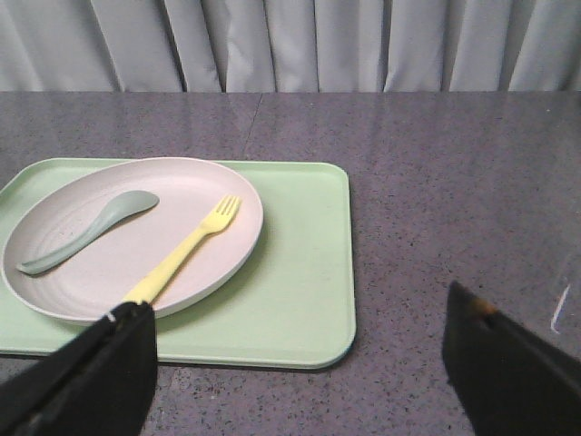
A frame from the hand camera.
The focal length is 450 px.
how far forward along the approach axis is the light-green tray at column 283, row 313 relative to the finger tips 20.4 centimetres in the pointing direction.
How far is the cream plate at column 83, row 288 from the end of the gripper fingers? Around 31.7 centimetres, I'd say.
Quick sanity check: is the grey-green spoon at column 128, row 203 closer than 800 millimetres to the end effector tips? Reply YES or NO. YES
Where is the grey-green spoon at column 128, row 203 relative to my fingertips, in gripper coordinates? Move the gripper 16.5 centimetres to the left, 8.3 centimetres down and 32.2 centimetres forward.
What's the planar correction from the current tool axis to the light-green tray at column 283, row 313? The alignment correction needed for the light-green tray at column 283, row 313 in the gripper frame is 0.8 centimetres to the left and 13.2 centimetres down.
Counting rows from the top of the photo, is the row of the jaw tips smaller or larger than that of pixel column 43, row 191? The row number is larger for the jaw tips.
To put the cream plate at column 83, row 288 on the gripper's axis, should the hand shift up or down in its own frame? For pointing at the cream plate at column 83, row 288, the required vertical shift in the gripper frame is down.
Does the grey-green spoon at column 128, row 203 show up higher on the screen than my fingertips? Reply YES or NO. YES.
